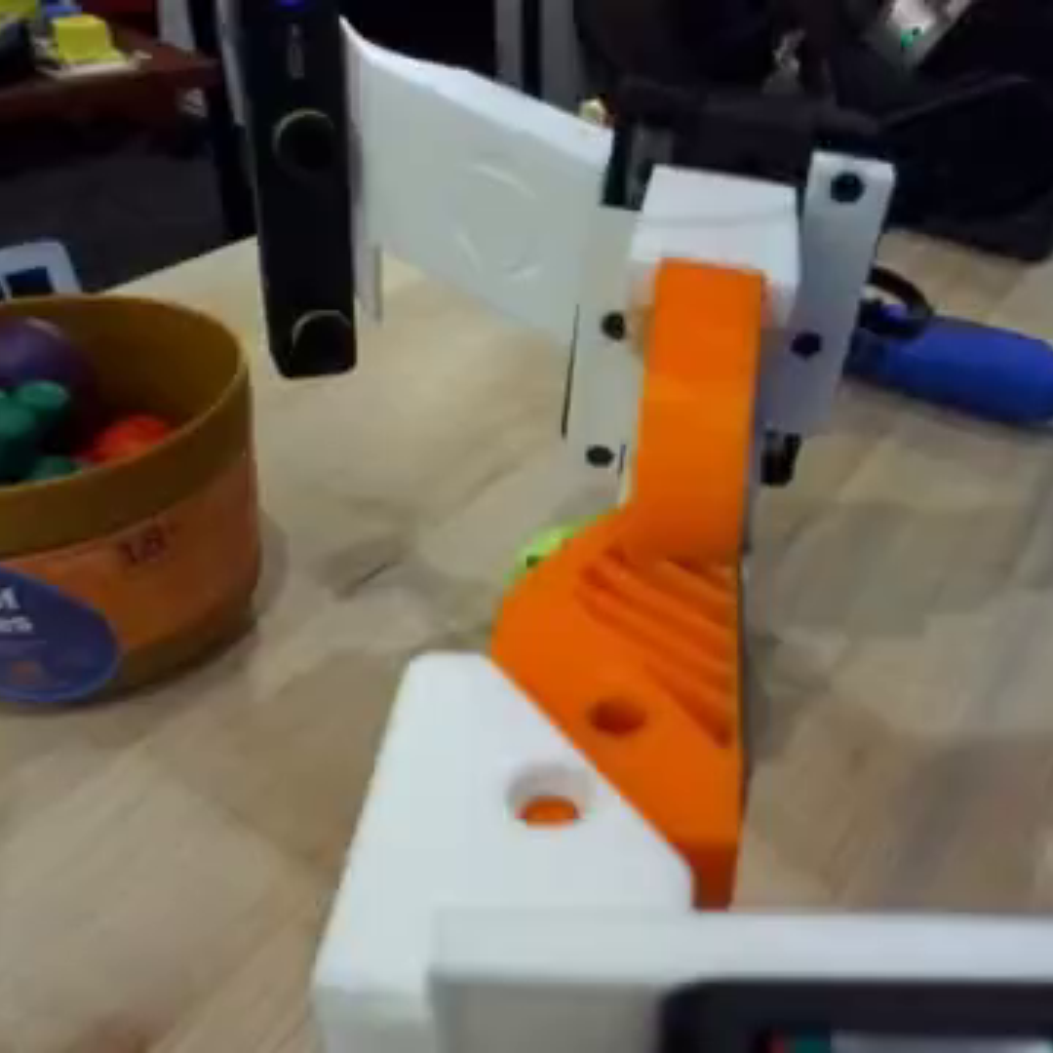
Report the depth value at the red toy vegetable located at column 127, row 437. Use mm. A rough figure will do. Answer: 399 millimetres
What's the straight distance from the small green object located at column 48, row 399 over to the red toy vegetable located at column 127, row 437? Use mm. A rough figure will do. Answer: 42 millimetres
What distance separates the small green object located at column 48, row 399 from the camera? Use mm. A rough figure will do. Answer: 359 millimetres
